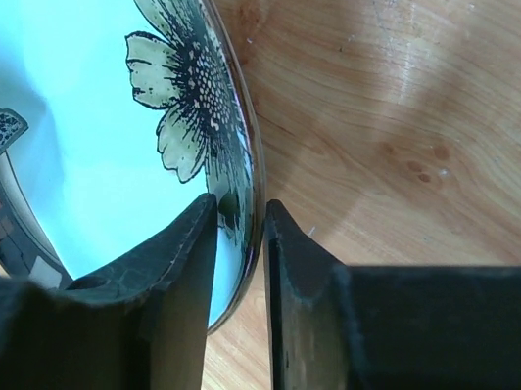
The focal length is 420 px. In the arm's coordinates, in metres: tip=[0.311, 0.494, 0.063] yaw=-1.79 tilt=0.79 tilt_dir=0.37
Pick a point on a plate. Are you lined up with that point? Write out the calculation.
Plate: pixel (81, 42)
Going straight down, the gripper lands at: (238, 203)
Error right in the image ~ -0.089 m
Error up in the image ~ 0.057 m
Image right, in the arm's axes = (cos(yaw), sin(yaw)) = (cos(-1.79), sin(-1.79)) = (-0.217, -0.976)
Image up, in the arm's axes = (-sin(yaw), cos(yaw)) = (0.976, -0.217)
Move = error right * image right + error up * image up = -0.089 * (-0.217, -0.976) + 0.057 * (0.976, -0.217) = (0.075, 0.074) m
Goal = tip + move = (0.311, 0.494) + (0.075, 0.074) = (0.386, 0.568) m
Length of the move = sqrt(0.075**2 + 0.074**2) = 0.105 m
Lined up (within 0.02 m)? 0.105 >= 0.02, so no
